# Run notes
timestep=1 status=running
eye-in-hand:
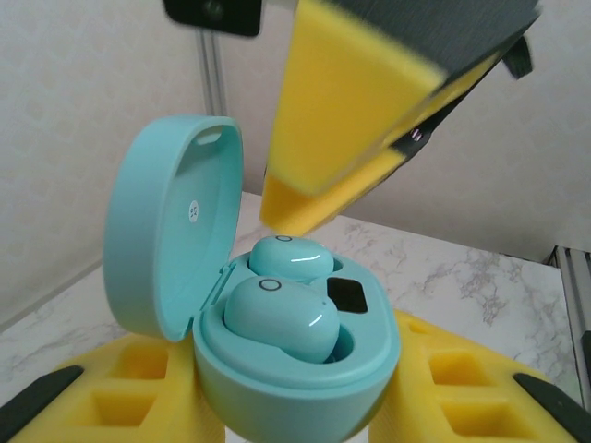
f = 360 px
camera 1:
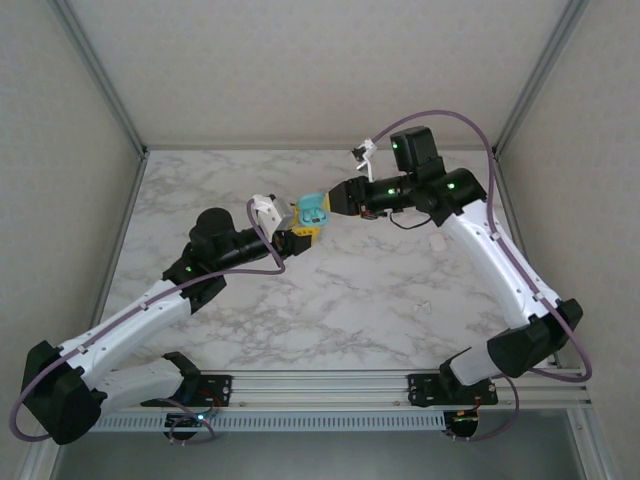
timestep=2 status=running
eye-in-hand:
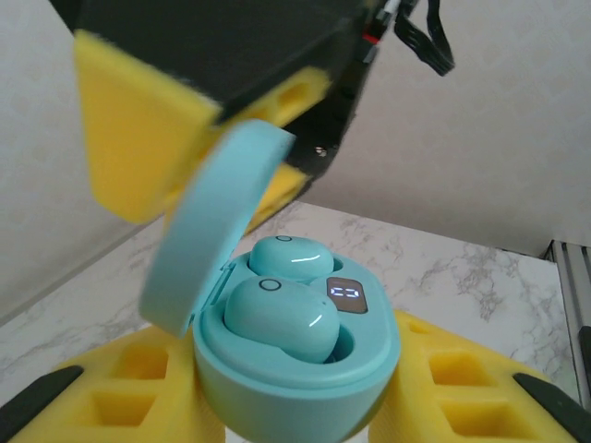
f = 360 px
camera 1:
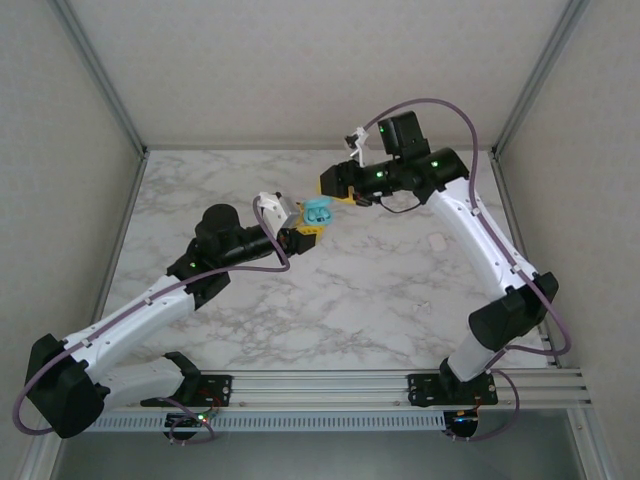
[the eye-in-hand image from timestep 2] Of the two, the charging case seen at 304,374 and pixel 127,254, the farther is pixel 127,254.
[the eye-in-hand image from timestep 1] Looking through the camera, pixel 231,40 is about 75.0 centimetres away.
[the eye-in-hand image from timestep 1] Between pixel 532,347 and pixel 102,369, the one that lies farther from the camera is pixel 532,347.
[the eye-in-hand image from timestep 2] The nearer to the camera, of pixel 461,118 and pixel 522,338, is pixel 522,338.
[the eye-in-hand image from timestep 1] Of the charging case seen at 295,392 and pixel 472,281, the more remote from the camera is pixel 472,281.
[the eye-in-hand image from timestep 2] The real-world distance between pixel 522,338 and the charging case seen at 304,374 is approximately 53.0 centimetres.
